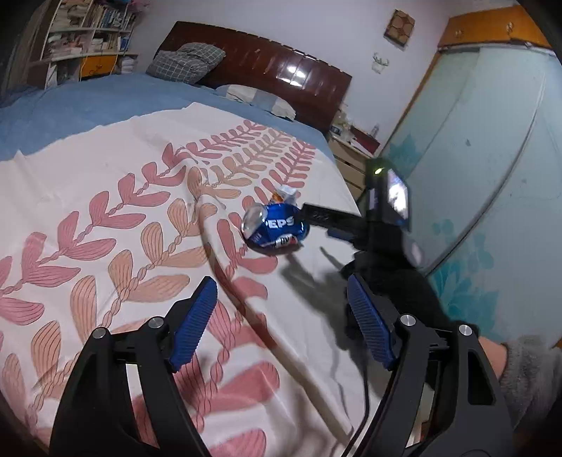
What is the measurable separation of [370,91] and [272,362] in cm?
221.7

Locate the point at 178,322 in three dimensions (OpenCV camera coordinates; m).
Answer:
(-0.042, 0.039, 0.076)

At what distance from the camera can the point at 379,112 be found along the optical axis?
1.74 meters

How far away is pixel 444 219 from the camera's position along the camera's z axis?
92.7 cm

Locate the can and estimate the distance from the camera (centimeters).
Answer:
(276,228), 31.6 centimeters

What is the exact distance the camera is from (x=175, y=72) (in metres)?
1.18

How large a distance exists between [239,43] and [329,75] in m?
0.87

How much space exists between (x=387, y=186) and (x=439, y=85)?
2.00 m

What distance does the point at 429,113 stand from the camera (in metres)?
1.30

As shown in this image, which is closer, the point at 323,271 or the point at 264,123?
the point at 323,271

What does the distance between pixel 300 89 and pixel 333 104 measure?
1.034 ft

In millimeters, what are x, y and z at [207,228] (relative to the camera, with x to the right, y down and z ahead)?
(-97, 1, 277)

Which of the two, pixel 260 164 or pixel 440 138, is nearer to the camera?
pixel 260 164

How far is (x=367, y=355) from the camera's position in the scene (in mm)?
226

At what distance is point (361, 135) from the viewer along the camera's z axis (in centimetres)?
174.2

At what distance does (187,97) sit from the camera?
3.114ft

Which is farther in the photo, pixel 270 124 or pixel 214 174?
pixel 270 124

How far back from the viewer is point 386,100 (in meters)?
1.66
